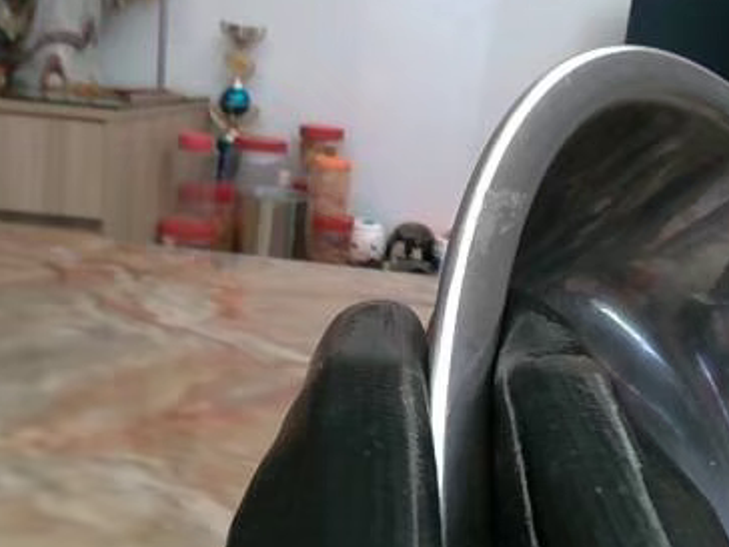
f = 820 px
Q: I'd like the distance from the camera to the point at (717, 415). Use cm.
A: around 18.0 cm
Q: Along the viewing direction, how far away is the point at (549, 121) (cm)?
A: around 10.1 cm
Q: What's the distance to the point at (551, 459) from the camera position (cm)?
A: around 6.5 cm
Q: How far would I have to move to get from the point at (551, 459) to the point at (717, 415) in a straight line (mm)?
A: around 133 mm
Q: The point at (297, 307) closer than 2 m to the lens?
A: yes
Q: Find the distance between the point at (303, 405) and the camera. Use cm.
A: around 7.0 cm
